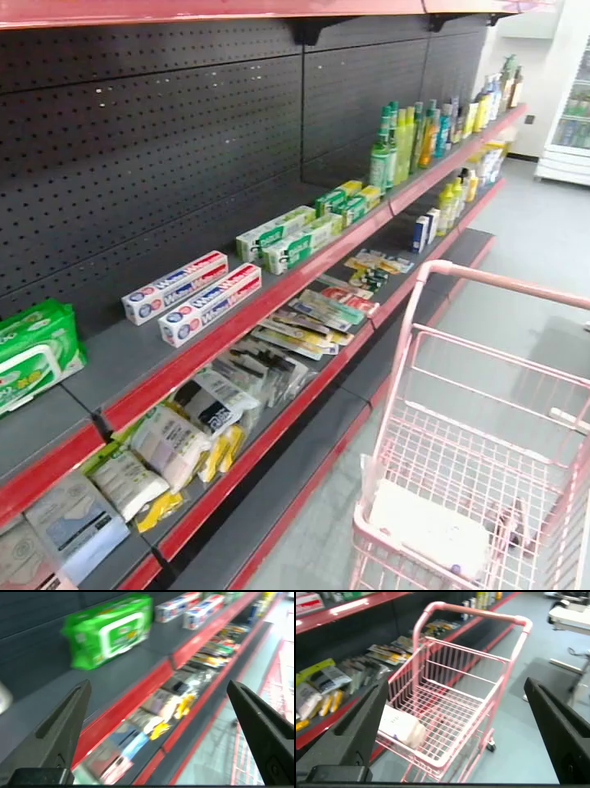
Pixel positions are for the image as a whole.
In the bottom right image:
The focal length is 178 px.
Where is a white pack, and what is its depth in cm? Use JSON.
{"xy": [402, 728], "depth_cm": 49.0}
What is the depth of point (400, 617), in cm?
122.9
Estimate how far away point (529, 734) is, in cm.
125.0
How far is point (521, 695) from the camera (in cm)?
149.3
